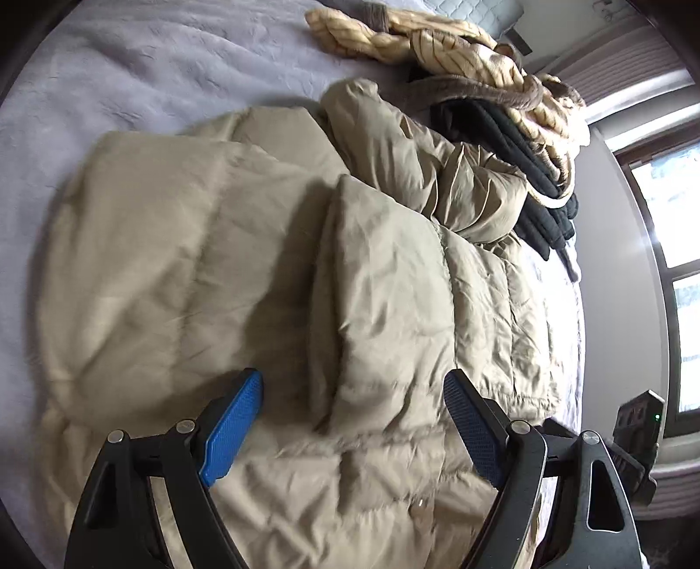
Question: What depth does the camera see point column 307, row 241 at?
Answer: Roughly 0.136 metres.

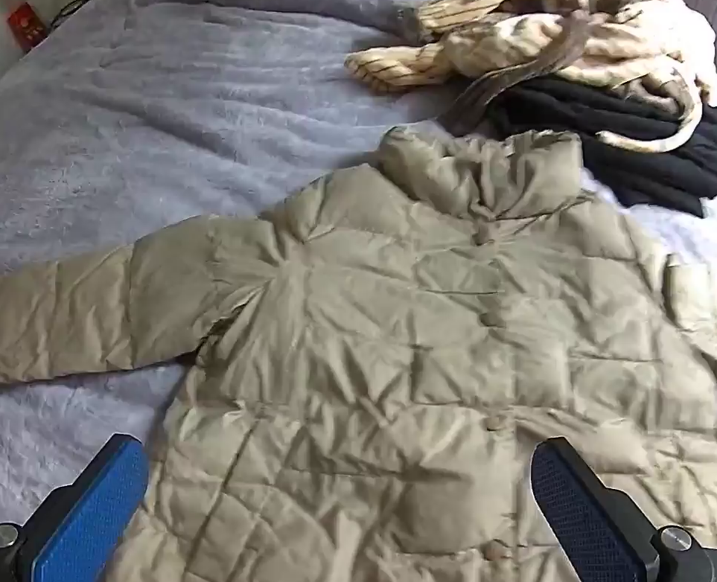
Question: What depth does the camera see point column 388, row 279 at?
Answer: Roughly 0.376 metres.

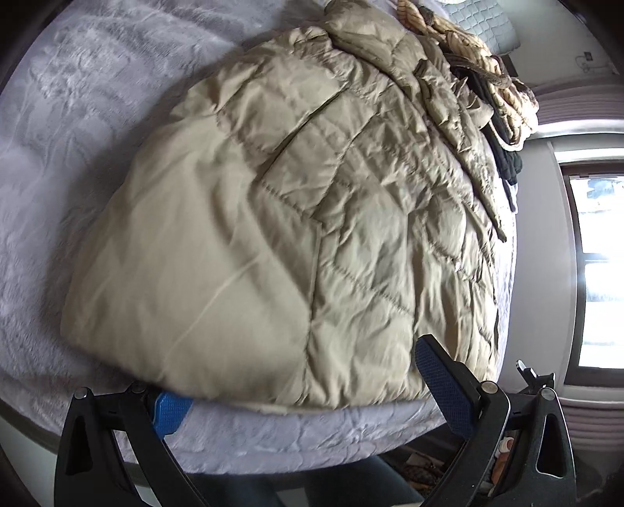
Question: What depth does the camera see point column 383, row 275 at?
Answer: Roughly 0.148 metres.

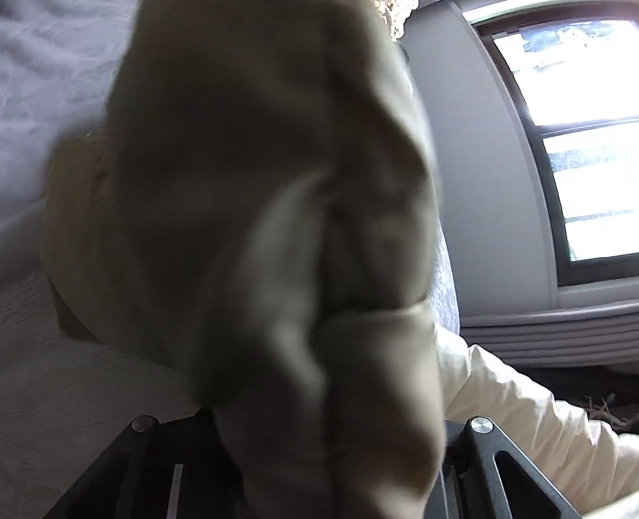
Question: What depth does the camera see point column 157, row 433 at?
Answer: Roughly 0.063 metres.

